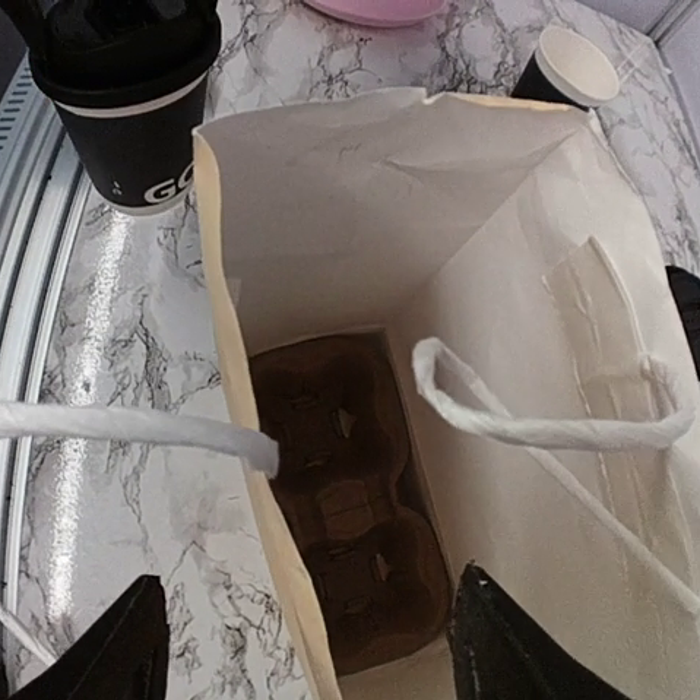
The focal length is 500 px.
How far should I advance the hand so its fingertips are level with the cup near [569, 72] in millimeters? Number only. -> 357
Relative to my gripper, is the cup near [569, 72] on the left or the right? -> right
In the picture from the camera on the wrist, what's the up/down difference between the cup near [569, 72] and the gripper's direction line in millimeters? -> up 148
